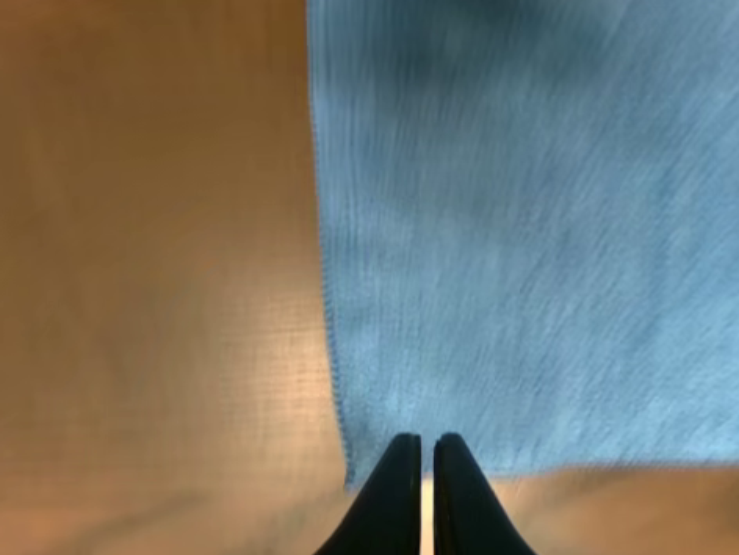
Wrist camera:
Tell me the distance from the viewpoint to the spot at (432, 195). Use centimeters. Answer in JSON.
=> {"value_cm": 17.9}
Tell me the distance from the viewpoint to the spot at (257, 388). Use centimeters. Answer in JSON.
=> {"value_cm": 20.0}
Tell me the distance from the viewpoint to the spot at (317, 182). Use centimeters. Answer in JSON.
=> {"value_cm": 18.1}
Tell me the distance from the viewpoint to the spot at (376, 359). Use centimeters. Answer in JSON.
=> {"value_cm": 19.3}
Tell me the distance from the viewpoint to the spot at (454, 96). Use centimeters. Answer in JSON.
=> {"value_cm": 17.1}
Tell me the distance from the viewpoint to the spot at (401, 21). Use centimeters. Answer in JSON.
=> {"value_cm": 16.7}
